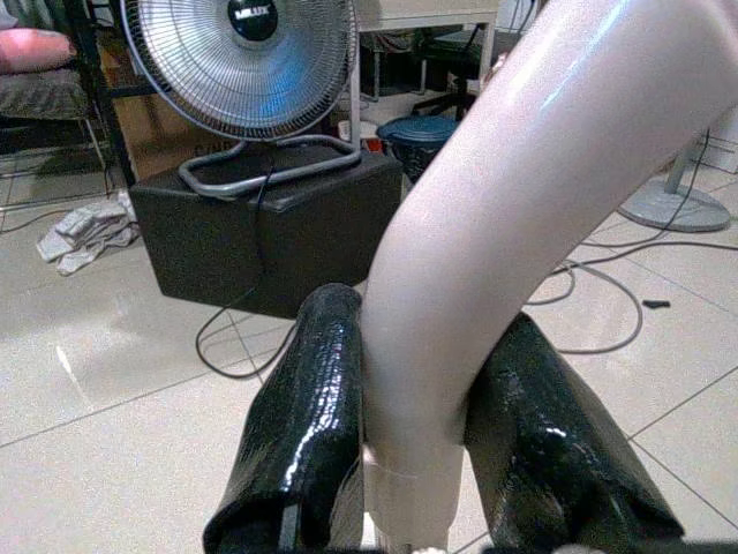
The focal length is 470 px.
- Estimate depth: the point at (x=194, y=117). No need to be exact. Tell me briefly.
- From the viewpoint of this photo, the point at (x=194, y=117) is 85 cm away.
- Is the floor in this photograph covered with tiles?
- Yes, the floor is covered with tiles.
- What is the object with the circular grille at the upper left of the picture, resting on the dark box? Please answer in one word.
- Fan
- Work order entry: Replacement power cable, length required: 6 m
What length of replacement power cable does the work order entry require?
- The work order entry requires a replacement power cable of 6 m.
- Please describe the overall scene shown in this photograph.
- The photograph shows an indoor space with a pale tiled floor, where two black gripper fingers hold a smooth, bent, cream-coloured object in the foreground. Behind it, a metal-framed appliance rests on a dark box-shaped piece of furniture, with cables running across the floor. A crumpled cloth lies to the left, and a table and other furnishings are visible in the background.
